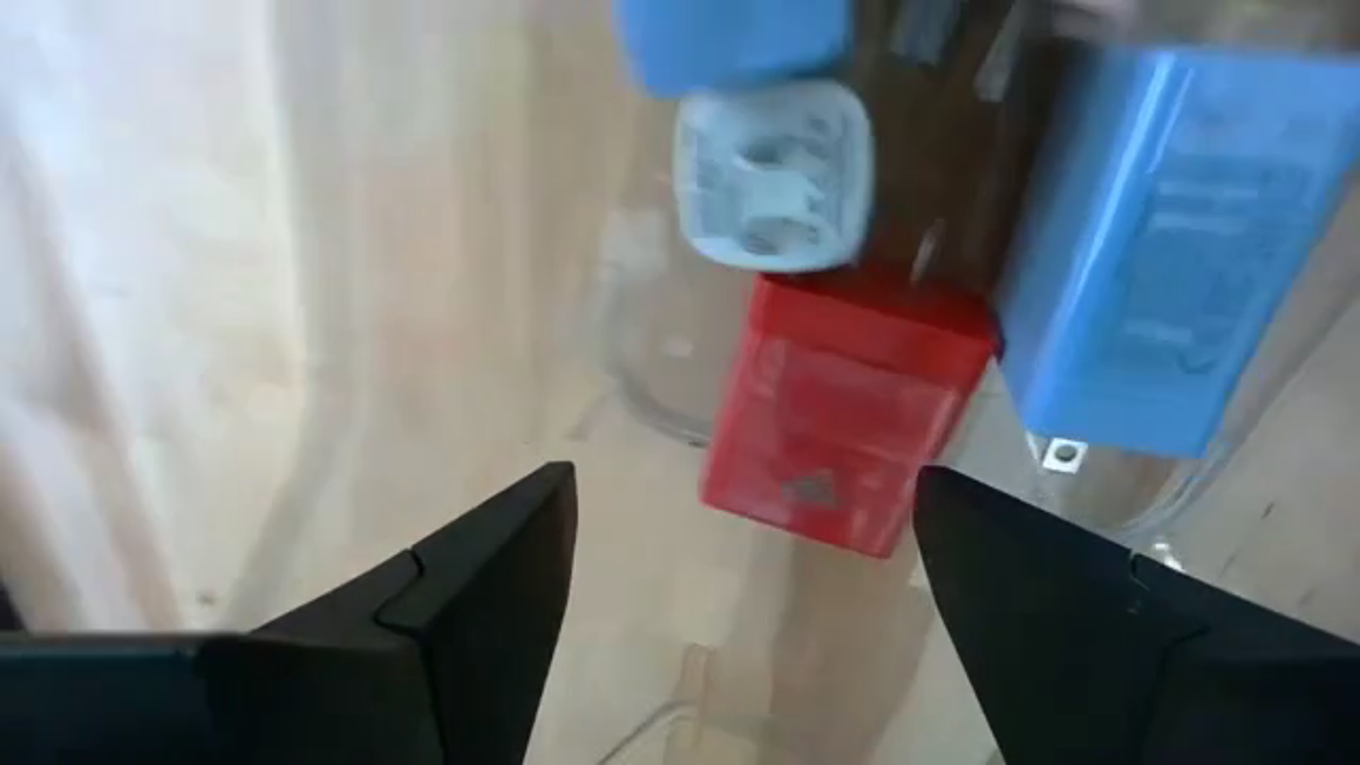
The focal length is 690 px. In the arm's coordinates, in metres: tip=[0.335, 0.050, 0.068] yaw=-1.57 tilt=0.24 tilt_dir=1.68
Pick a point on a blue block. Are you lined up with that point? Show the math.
Blue block: pixel (1180, 253)
Going straight down, the gripper lands at: (777, 418)
Offset right in the image: about 0.056 m
Offset up in the image: about 0.040 m
Image right, in the arm's axes = (cos(yaw), sin(yaw)) = (cos(-1.57), sin(-1.57)) = (0.001, -1.000)
Image up, in the arm's axes = (-sin(yaw), cos(yaw)) = (1.000, 0.001)
Move = offset right * image right + offset up * image up = 0.056 * (0.001, -1.000) + 0.040 * (1.000, 0.001) = (0.040, -0.056) m
Target = tip + move = (0.335, 0.050) + (0.040, -0.056) = (0.375, -0.006) m
Distance to move = sqrt(0.040^2 + (-0.056)^2) = 0.069 m
Lined up (within 0.02 m)? 0.069 >= 0.02, so no
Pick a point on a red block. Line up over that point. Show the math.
Red block: pixel (838, 415)
Going straight down, the gripper lands at: (777, 418)
Offset right in the image: about 0.012 m
Offset up in the image: about 0.002 m
Image right, in the arm's axes = (cos(yaw), sin(yaw)) = (cos(-1.57), sin(-1.57)) = (0.001, -1.000)
Image up, in the arm's axes = (-sin(yaw), cos(yaw)) = (1.000, 0.001)
Move = offset right * image right + offset up * image up = 0.012 * (0.001, -1.000) + 0.002 * (1.000, 0.001) = (0.002, -0.012) m
Target = tip + move = (0.335, 0.050) + (0.002, -0.012) = (0.337, 0.038) m
Distance to move = sqrt(0.002^2 + (-0.012)^2) = 0.012 m
Lined up before moving (within 0.02 m)? 0.012 < 0.02, so yes
